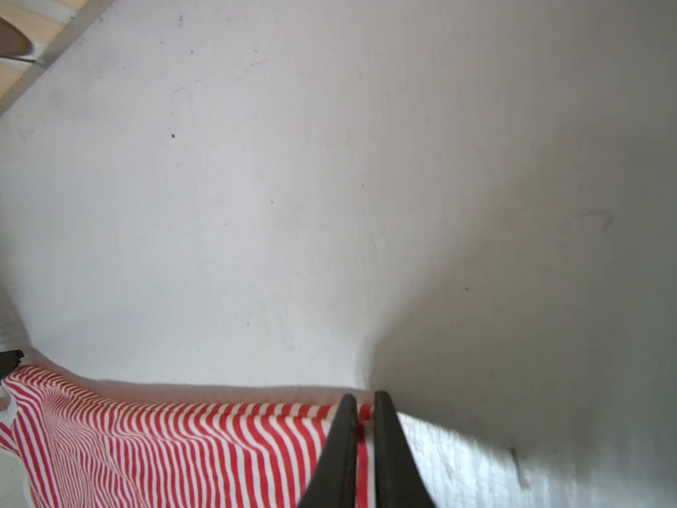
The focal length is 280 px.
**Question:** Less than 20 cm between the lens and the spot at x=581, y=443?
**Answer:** Yep.

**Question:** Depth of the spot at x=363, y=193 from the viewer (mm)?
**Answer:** The estimated depth of the spot at x=363, y=193 from the camera is 91 mm.

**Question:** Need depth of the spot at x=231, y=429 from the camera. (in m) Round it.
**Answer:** Along the camera's viewing axis, the spot at x=231, y=429 is 0.14 m out.

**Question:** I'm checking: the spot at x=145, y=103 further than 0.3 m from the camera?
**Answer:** Nope.

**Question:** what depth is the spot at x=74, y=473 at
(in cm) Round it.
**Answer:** The camera is separated from the spot at x=74, y=473 by 26 cm.

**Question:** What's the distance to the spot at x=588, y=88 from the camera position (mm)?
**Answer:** The spot at x=588, y=88 has a depth from the camera of 57 mm.

